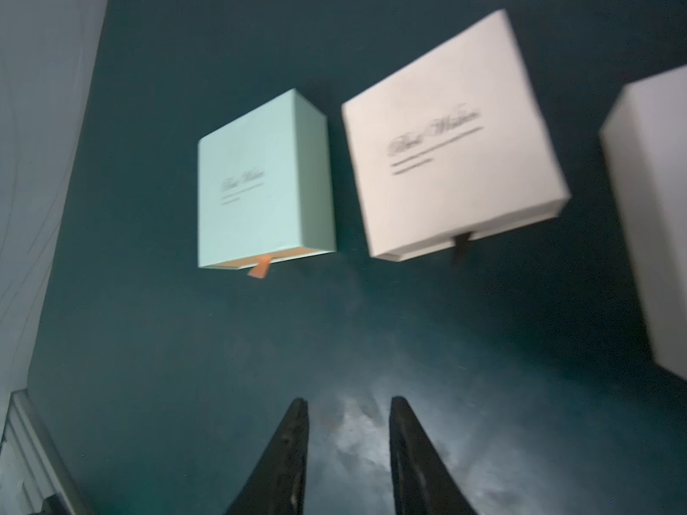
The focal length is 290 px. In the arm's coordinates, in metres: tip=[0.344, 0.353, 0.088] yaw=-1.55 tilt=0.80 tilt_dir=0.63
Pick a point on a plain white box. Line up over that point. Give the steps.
Plain white box: at (673, 133)
Spot straight below the gripper: (350, 422)
Offset right in the picture ≈ 0.097 m
Offset up in the picture ≈ 0.086 m
Picture right, in the arm's axes = (cos(yaw), sin(yaw)) = (cos(-1.55), sin(-1.55)) = (0.021, -1.000)
Picture up, in the arm's axes = (-sin(yaw), cos(yaw)) = (1.000, 0.021)
Move = offset right × picture right + offset up × picture up = 0.097 × (0.021, -1.000) + 0.086 × (1.000, 0.021) = (0.088, -0.095) m
Target = tip + move = (0.344, 0.353) + (0.088, -0.095) = (0.432, 0.258) m
Length of the move = √(0.088² + (-0.095)²) = 0.129 m
Lined up already (within 0.02 m)? 0.129 ≥ 0.02, so no
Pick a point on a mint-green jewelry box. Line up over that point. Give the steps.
Mint-green jewelry box: at (266, 210)
Spot straight below the gripper: (350, 422)
Offset right in the picture ≈ -0.076 m
Offset up in the picture ≈ 0.089 m
Picture right, in the arm's axes = (cos(yaw), sin(yaw)) = (cos(-1.55), sin(-1.55)) = (0.021, -1.000)
Picture up, in the arm's axes = (-sin(yaw), cos(yaw)) = (1.000, 0.021)
Move = offset right × picture right + offset up × picture up = -0.076 × (0.021, -1.000) + 0.089 × (1.000, 0.021) = (0.087, 0.078) m
Target = tip + move = (0.344, 0.353) + (0.087, 0.078) = (0.431, 0.431) m
Length of the move = √(0.087² + 0.078²) = 0.117 m
Lined up already (within 0.02 m)? 0.117 ≥ 0.02, so no
